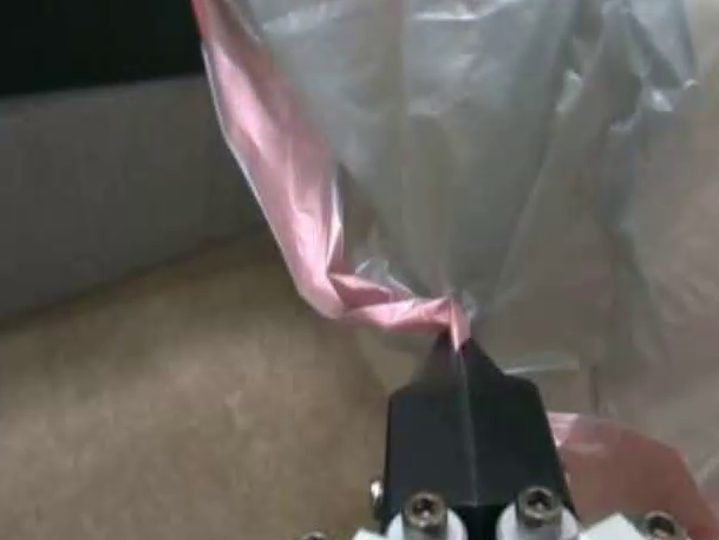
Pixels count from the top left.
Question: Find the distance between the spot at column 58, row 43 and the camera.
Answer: 21.6 in

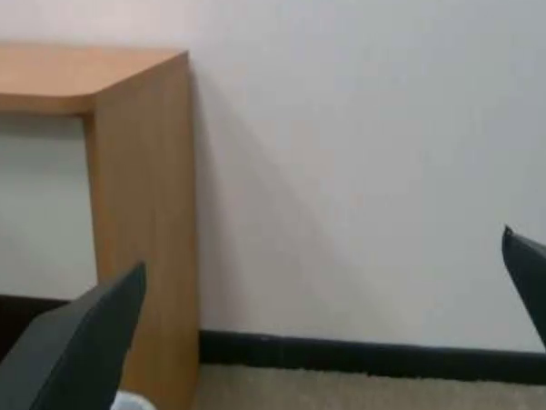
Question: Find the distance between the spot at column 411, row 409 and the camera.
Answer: 31.0 in

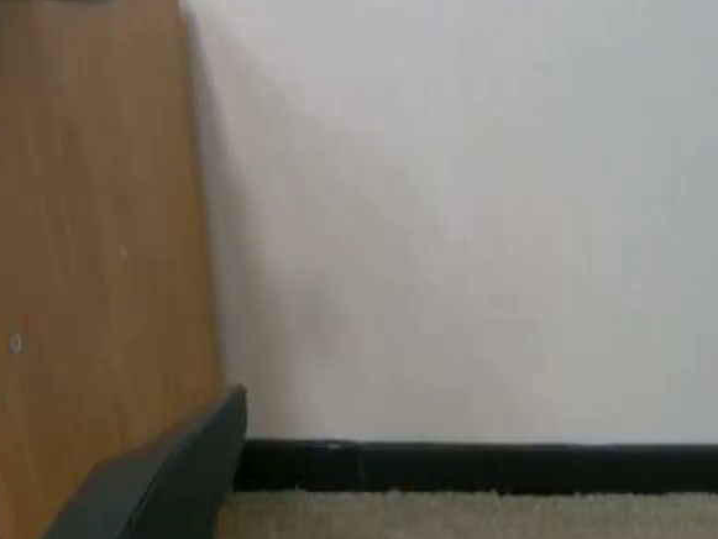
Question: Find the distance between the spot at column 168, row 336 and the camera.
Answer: 23.0 in

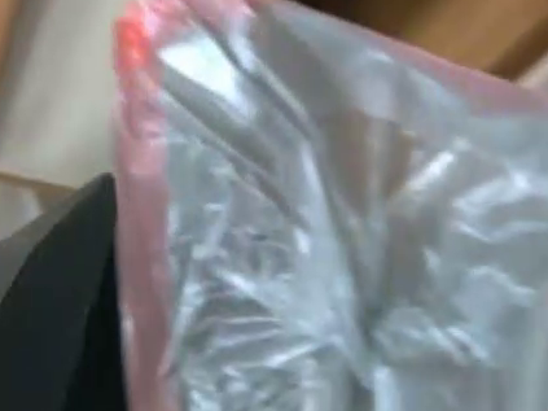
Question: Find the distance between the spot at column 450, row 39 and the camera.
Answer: 21.7 in

